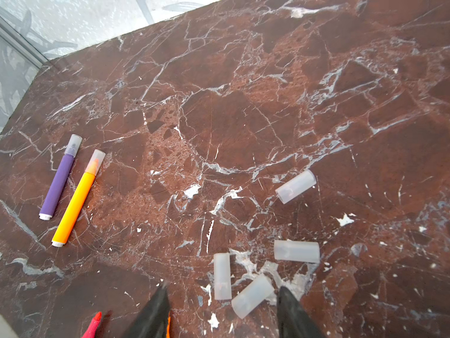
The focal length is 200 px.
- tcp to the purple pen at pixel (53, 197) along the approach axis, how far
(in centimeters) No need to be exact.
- Around 20 centimeters to go.
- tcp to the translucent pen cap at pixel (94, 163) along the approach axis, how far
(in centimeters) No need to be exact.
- Around 22 centimeters to go.
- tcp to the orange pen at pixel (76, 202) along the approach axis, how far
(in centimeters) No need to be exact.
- Around 17 centimeters to go.
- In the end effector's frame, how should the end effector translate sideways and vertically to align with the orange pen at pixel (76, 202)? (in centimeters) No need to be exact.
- The in-plane displacement from the gripper axis to the orange pen at pixel (76, 202) amounts to 20 centimeters to the left and 6 centimeters down.
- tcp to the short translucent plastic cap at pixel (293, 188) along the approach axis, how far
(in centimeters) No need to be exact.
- Around 11 centimeters to go.
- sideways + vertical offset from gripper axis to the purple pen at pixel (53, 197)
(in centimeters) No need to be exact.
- The in-plane displacement from the gripper axis to the purple pen at pixel (53, 197) amounts to 25 centimeters to the left and 7 centimeters down.
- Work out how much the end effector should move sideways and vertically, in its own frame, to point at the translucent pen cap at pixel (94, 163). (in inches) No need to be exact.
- Move 8 inches to the left and 1 inch down.
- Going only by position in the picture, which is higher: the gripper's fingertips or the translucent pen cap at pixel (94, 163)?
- In the picture, the translucent pen cap at pixel (94, 163) appears higher than the gripper's fingertips.
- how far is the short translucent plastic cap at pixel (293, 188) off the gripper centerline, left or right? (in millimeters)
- Best guess: 68 millimeters to the right.
